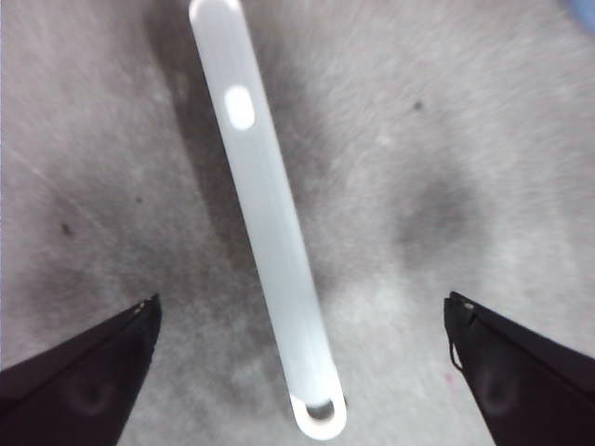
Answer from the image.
Please report the distance between the lens and point column 550, row 71. Roughly is fine. 19 centimeters
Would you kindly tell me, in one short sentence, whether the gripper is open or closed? The gripper is open.
Measure how far the point located at column 465, row 139 and point column 417, row 131 are from each other. Roughly is fine. 2 centimeters
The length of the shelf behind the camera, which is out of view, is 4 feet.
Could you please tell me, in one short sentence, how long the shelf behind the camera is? The shelf behind the camera is 4 feet long.
What depth does the camera see the point located at column 465, row 139 at? Roughly is fine. 18 centimeters
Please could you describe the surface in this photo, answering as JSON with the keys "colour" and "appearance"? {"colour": "grey", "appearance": "mottled, with small dark specks"}
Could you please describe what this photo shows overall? A long, slim, pale grey or white object with a hole at one end lies on a mottled grey surface. Two dark, blurry gripper fingers reach in from the lower left and lower right corners. A small part of something blue is visible at the top right edge.
